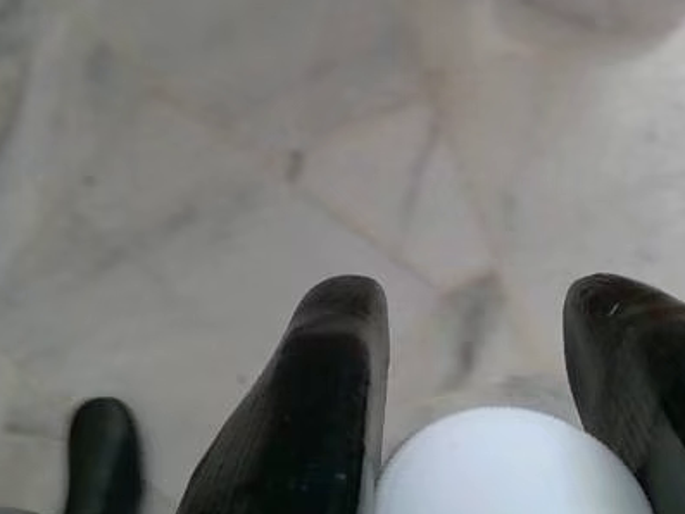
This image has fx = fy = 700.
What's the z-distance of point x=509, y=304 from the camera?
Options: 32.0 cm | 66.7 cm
66.7 cm
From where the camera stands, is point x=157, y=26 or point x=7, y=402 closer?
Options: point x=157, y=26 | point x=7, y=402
point x=7, y=402
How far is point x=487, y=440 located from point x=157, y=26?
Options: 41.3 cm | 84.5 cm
84.5 cm
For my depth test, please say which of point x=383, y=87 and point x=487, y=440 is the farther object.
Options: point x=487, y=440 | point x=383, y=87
point x=383, y=87
